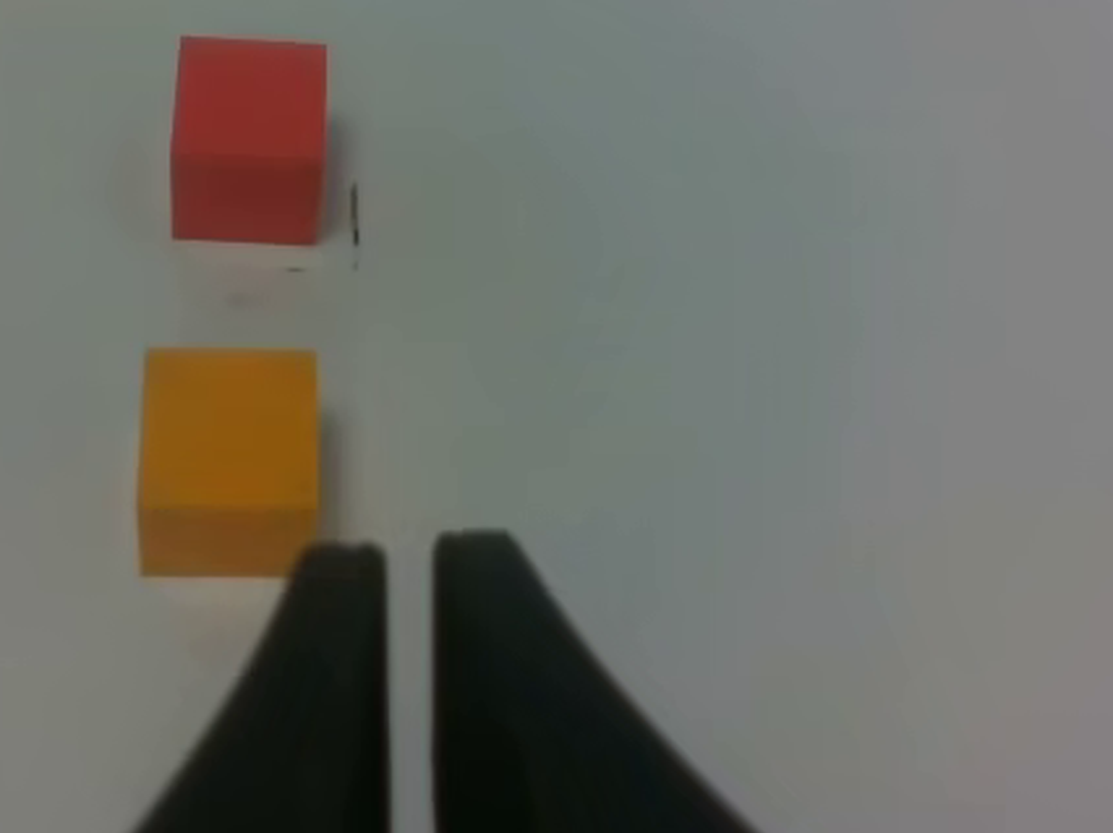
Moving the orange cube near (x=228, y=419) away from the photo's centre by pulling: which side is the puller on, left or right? left
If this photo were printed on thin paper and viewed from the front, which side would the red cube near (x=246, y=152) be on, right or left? left
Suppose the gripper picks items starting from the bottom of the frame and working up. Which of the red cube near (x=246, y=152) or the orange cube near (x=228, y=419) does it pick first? the orange cube
